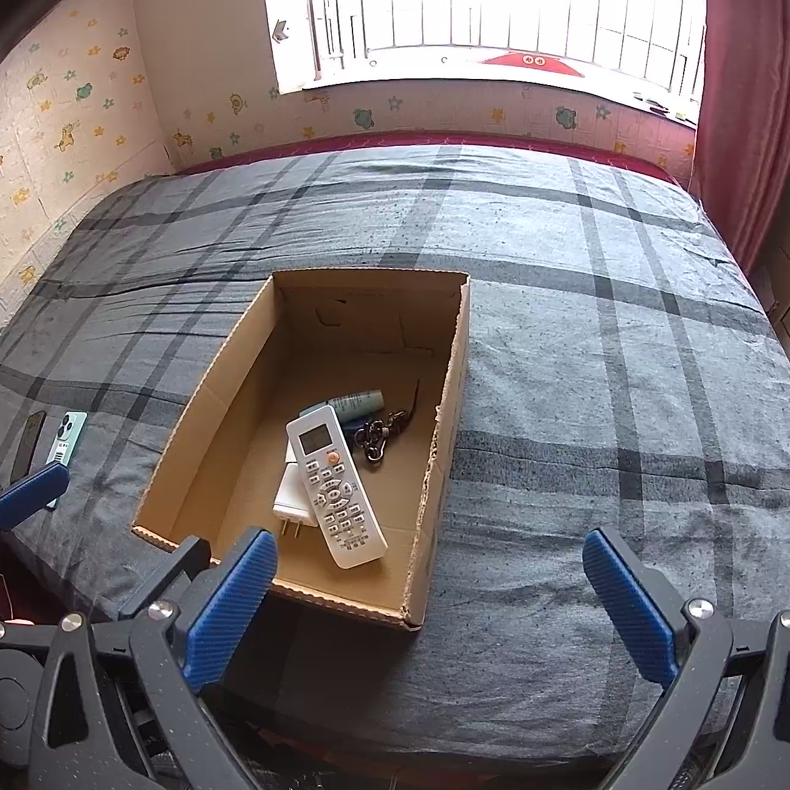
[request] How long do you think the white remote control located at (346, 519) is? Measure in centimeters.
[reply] I make the white remote control located at (346, 519) about 13.4 centimeters.
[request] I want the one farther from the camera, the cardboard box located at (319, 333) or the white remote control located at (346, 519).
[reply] It would be the cardboard box.
